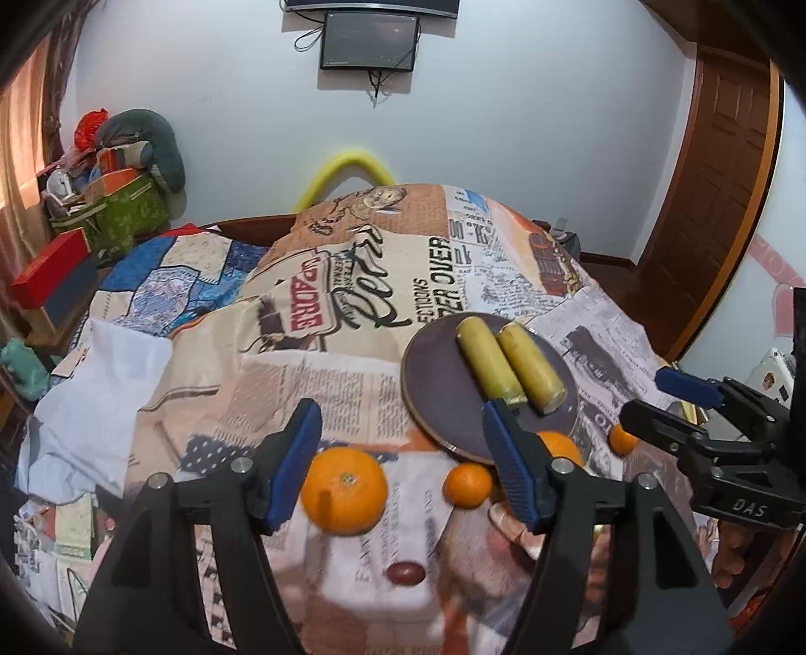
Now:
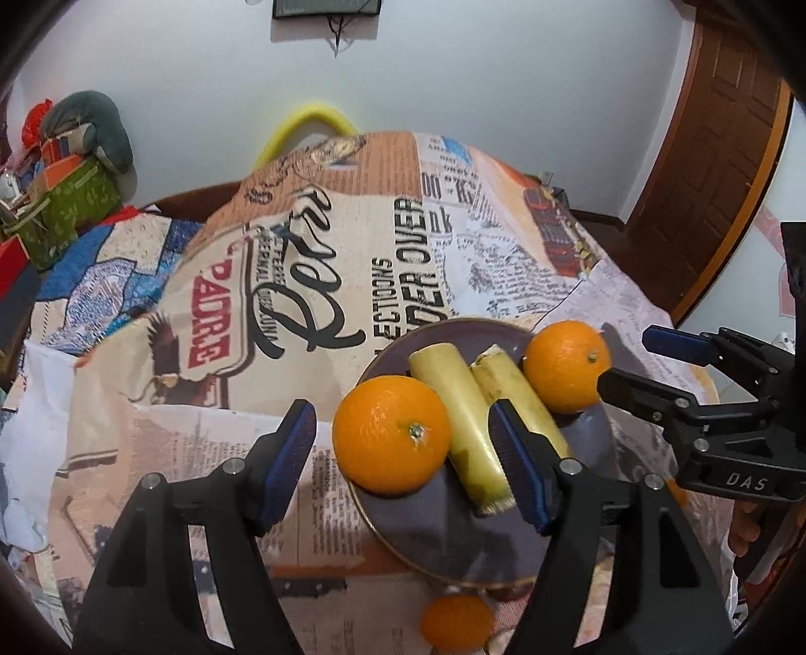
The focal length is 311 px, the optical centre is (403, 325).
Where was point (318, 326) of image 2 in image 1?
[379, 316]
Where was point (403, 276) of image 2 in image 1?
[436, 291]
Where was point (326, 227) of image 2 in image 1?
[380, 255]
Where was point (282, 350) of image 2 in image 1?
[359, 325]
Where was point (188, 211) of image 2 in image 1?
[245, 235]
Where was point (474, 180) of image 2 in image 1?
[489, 226]
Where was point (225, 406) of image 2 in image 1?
[324, 350]
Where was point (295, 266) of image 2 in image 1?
[359, 279]
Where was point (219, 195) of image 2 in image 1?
[275, 225]
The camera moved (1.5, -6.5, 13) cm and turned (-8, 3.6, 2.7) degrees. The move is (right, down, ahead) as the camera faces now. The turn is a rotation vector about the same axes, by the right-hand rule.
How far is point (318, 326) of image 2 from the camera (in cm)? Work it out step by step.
In image 1: (379, 316)
Lens distortion: small
Corrected for the turn = (379, 316) rotated by (8, -3.6, -2.7) degrees = (357, 274)
Disparity in y = 274 - 326 = -52 px
Pixels from centre = 274 - 325 = -51 px
Depth = (focal length * move down - pixels from centre * move ahead) / disparity = (311 * (-6.5) - (-51) * 13) / (-52) = (-2021.5 - (-663)) / (-52) = -1358.5 / (-52) = 26.1 cm
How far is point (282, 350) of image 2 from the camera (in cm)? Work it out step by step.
In image 1: (359, 325)
Lens distortion: small
Corrected for the turn = (359, 325) rotated by (8, -3.6, -2.7) degrees = (337, 284)
Disparity in y = 284 - 350 = -66 px
Pixels from centre = 284 - 325 = -41 px
Depth = (focal length * move down - pixels from centre * move ahead) / disparity = (311 * (-6.5) - (-41) * 13) / (-66) = (-2021.5 - (-533)) / (-66) = -1488.5 / (-66) = 22.6 cm
